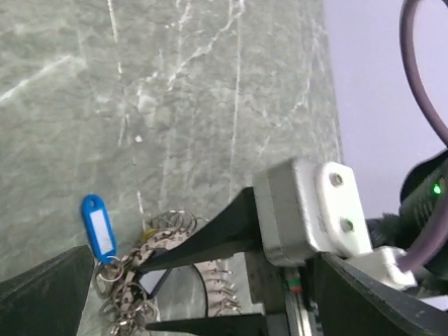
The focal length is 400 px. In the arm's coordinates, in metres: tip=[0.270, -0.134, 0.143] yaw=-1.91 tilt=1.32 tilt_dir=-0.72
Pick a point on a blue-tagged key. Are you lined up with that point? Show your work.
Blue-tagged key: at (94, 213)
Where the gripper would land if lowered straight down: (10, 270)
Offset right in the picture ≈ 0.051 m
Offset up in the picture ≈ 0.045 m
Picture right, in the arm's axes = (cos(yaw), sin(yaw)) = (cos(-1.91), sin(-1.91)) = (-0.333, -0.943)
Picture up, in the arm's axes = (-sin(yaw), cos(yaw)) = (0.943, -0.333)
Move = offset right × picture right + offset up × picture up = 0.051 × (-0.333, -0.943) + 0.045 × (0.943, -0.333) = (0.025, -0.063) m
Goal = tip + move = (0.270, -0.134) + (0.025, -0.063) = (0.295, -0.197) m
Distance to move = √(0.025² + (-0.063)²) = 0.068 m
Lined up (within 0.02 m)? 0.068 ≥ 0.02, so no
